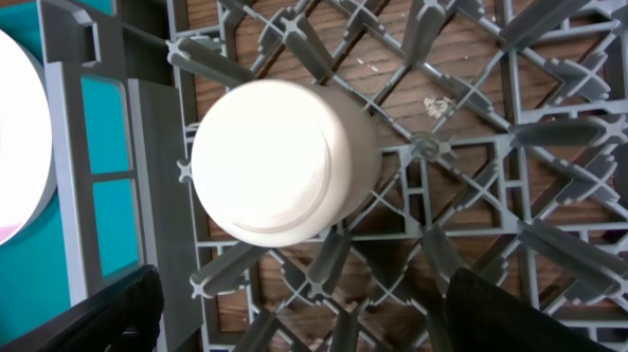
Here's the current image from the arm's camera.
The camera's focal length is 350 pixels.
EE vertical move in image to aim at the white cup at [286, 155]: up
the pale pink plate at [11, 166] camera range: 0.275 metres
the teal tray at [17, 281] fingertip range: 0.315 metres
side shift to align with the white cup at [286, 155]: 0.005 metres to the left
forward distance from fingertips along the gripper's pointing direction to the white cup at [286, 155]: 0.028 metres
the pale pink plate at [11, 166] lateral position vs fingertips: 0.237 metres to the left
